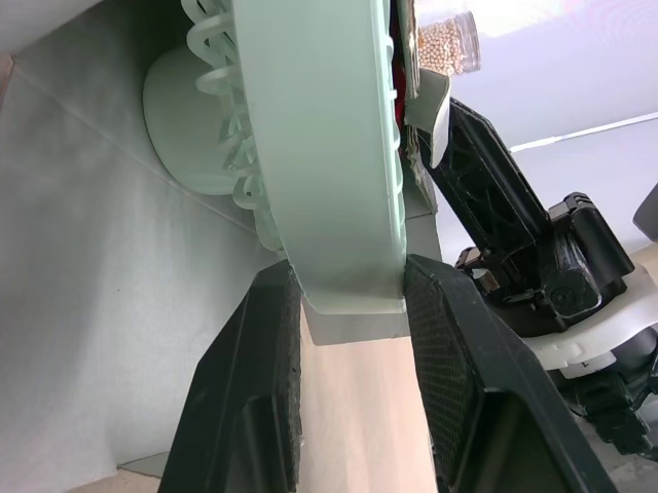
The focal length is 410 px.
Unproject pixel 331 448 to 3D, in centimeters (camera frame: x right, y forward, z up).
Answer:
(0.2, 25.2, -12.5)

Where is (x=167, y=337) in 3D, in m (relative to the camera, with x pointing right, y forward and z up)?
(-0.052, 0.131, -0.029)

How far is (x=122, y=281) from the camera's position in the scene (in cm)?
11.9

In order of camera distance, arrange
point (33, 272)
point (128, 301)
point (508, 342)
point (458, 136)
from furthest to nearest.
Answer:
point (458, 136), point (128, 301), point (33, 272), point (508, 342)

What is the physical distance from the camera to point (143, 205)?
13.2 centimetres

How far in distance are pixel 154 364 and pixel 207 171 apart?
0.07 meters

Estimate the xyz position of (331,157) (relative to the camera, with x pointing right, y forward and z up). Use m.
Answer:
(0.001, 0.071, 0.016)

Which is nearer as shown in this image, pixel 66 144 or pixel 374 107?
pixel 374 107

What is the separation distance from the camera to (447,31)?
1.340 ft

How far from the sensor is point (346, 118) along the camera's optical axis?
6.8 centimetres

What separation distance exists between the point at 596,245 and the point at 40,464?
6.61 inches

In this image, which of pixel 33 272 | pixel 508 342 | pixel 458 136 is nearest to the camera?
pixel 508 342

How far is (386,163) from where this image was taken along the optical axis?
7.1 centimetres

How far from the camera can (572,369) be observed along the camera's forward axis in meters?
0.15

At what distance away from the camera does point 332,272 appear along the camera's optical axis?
87mm

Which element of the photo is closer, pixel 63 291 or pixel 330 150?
pixel 330 150

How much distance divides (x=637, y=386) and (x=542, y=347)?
0.140ft

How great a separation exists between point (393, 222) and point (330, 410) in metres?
0.21

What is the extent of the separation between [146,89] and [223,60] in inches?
3.25

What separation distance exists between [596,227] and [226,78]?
0.13 metres

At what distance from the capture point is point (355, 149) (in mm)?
70

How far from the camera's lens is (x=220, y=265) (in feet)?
0.56

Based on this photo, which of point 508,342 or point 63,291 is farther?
point 63,291
